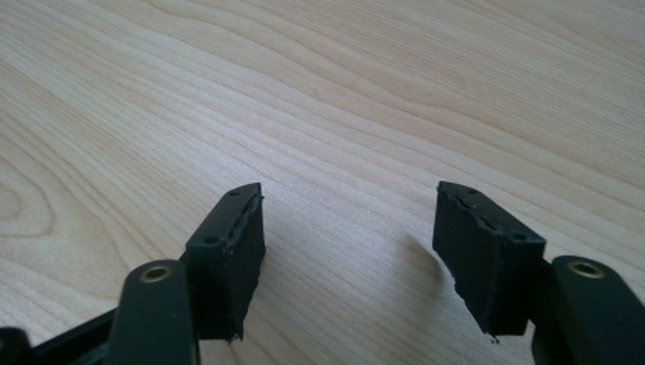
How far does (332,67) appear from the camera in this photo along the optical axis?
0.156m

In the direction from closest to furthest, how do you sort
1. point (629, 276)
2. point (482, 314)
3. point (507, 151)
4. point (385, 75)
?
point (482, 314)
point (629, 276)
point (507, 151)
point (385, 75)

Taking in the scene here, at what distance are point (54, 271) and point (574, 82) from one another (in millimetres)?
227

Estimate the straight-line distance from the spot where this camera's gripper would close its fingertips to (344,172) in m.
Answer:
0.016

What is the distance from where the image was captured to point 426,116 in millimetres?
143

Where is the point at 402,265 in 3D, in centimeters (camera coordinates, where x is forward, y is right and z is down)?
(10.7, 2.6, 2.7)

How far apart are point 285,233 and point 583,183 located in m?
0.118

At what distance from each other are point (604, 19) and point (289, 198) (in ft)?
0.707

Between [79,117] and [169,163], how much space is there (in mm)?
45

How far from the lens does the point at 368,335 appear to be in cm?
9.6

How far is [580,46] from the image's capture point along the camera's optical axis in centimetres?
17.7

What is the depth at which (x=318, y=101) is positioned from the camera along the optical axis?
0.471 ft

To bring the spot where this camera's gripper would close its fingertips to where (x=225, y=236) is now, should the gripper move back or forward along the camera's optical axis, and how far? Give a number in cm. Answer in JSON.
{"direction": "back", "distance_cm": 4.7}

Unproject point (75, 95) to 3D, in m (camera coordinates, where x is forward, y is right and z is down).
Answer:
(0.137, -0.103, -0.036)

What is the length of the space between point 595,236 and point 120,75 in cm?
20.0

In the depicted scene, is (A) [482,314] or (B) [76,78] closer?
(A) [482,314]

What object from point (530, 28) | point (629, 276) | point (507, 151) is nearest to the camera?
point (629, 276)

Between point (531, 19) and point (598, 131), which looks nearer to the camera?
point (598, 131)

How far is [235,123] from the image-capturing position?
134 mm

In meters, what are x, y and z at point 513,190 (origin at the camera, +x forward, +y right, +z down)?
(0.125, 0.073, 0.003)

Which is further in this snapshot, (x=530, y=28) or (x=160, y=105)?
(x=530, y=28)

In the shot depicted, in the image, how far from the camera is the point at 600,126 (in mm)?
146

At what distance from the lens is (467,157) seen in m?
0.132

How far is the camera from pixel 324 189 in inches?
4.74

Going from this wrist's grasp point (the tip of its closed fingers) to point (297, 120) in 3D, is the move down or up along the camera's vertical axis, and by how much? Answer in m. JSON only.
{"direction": "up", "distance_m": 0.032}

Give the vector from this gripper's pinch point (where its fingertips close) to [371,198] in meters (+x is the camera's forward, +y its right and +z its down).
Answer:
(0.007, 0.009, -0.001)

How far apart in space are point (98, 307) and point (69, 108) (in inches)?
3.37
